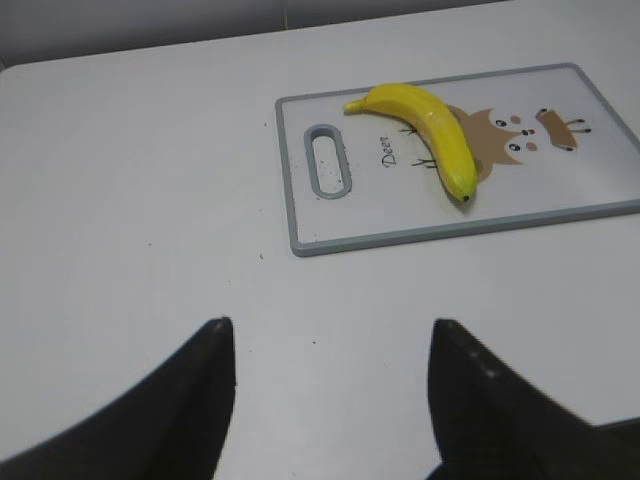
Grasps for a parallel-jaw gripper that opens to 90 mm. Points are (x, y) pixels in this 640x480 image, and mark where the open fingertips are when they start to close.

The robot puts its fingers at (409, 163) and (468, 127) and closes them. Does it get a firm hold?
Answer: Yes

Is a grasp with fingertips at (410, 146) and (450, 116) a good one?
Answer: Yes

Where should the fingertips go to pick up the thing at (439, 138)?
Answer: [[408, 145], [468, 133]]

